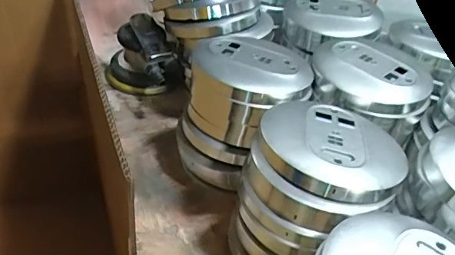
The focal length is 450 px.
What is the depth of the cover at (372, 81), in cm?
52.7
